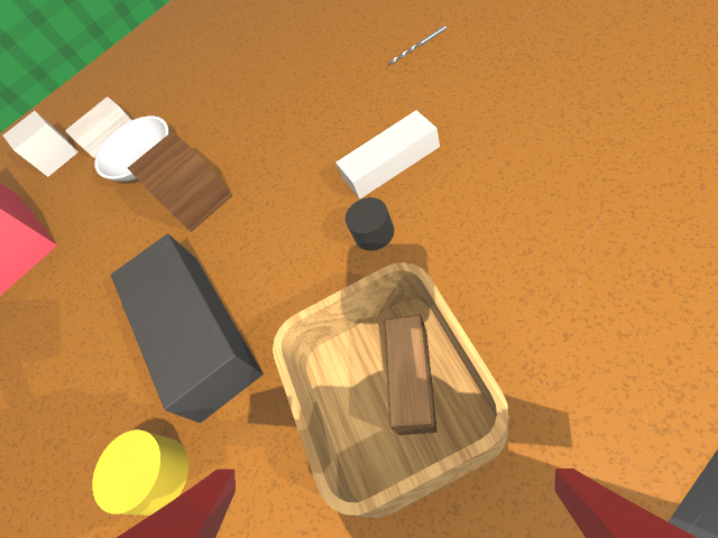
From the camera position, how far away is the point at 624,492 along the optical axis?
0.721ft

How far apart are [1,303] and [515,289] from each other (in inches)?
17.35

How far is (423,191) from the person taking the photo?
1.125 feet

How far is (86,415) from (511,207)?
1.102 ft

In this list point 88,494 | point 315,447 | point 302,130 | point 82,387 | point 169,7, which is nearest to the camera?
point 315,447

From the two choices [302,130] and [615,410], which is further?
[302,130]

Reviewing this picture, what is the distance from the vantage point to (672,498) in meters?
0.214

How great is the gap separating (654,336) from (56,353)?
1.383 ft

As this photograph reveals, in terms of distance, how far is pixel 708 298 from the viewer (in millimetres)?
252

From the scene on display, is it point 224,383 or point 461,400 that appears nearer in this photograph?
point 461,400

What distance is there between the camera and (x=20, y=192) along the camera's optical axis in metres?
0.491

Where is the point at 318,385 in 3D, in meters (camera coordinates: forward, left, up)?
(0.287, 0.026, -0.073)

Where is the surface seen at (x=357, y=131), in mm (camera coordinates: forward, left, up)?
(394, 1, 119)

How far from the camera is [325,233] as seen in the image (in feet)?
1.143

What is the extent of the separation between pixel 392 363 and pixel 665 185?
0.212 m

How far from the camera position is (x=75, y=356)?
356 millimetres

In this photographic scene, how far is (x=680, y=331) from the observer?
24.8cm
